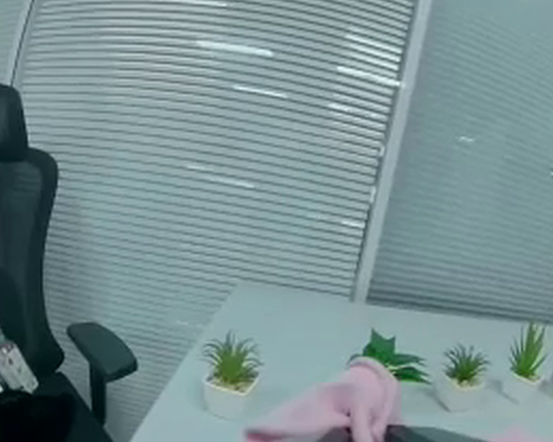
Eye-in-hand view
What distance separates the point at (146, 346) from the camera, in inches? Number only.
35.4

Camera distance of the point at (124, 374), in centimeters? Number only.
58.6

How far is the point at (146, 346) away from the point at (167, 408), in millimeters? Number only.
637

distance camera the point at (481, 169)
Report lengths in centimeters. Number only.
75.4

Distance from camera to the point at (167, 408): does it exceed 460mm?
No.

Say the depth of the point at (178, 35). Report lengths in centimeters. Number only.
79.2

